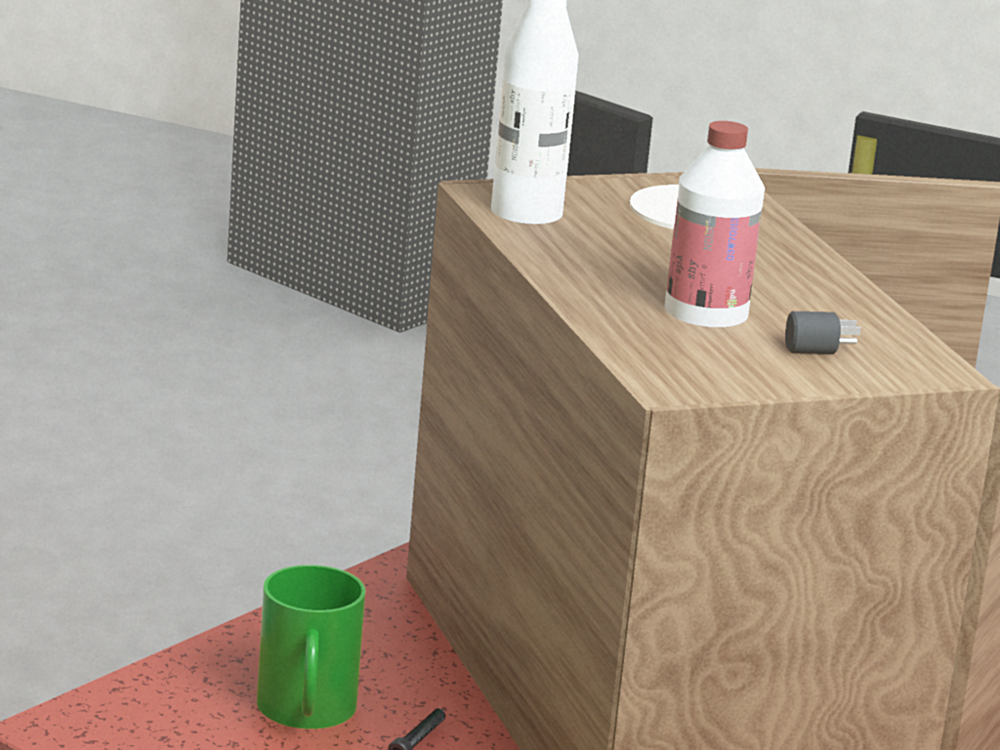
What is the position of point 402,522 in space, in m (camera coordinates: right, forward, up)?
(-0.154, 4.656, -0.234)

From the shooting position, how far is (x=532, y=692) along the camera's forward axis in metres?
2.356

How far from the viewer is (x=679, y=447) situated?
2116 millimetres

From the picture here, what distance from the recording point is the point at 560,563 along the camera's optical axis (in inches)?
89.78

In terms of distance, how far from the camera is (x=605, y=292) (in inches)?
90.68

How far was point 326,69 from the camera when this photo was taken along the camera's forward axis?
209.55 inches

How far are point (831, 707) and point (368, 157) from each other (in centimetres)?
315.9

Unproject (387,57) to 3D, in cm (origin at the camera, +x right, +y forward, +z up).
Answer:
(-20.0, 521.8, 56.4)

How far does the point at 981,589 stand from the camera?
2.254 m

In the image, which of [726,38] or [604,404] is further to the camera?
[726,38]

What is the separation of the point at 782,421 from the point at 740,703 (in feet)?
0.770

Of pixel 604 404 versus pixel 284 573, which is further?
pixel 284 573

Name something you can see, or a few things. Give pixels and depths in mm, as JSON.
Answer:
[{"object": "plug", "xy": [817, 332], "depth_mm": 2204}, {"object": "bottle", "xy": [716, 232], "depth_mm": 2226}]

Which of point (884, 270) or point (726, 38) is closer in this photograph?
point (884, 270)

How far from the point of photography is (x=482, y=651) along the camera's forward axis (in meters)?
2.465

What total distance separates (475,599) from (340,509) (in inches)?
87.33

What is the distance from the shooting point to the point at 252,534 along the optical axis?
180.06 inches

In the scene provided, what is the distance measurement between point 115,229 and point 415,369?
837 mm
